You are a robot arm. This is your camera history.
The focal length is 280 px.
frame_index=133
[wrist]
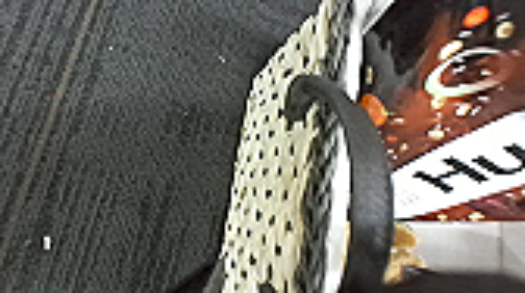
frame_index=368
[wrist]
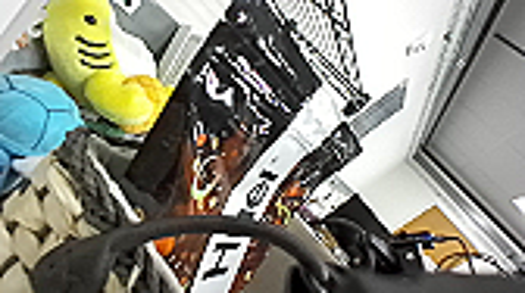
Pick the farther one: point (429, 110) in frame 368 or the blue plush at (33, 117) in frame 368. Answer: point (429, 110) in frame 368
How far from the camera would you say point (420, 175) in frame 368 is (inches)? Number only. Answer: 152.2
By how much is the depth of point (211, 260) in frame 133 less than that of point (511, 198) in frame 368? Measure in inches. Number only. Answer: 104.8
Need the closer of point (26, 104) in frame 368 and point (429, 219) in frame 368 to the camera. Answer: point (26, 104) in frame 368
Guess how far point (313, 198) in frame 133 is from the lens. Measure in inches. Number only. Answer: 5.7
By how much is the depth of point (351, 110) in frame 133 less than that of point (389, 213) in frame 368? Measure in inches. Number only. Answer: 146.2
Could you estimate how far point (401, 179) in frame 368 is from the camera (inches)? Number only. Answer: 154.3
